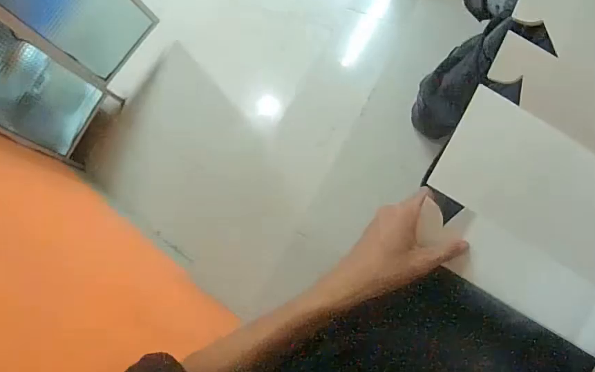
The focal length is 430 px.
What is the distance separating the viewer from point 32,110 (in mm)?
1223

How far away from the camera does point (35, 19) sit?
108.6 centimetres

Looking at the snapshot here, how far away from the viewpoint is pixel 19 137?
1.206m

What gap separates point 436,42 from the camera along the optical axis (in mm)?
874

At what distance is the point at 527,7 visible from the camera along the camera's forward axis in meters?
0.331

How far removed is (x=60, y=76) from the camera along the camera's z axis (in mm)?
1267

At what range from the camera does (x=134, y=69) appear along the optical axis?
1.530m

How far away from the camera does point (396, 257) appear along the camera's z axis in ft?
1.188
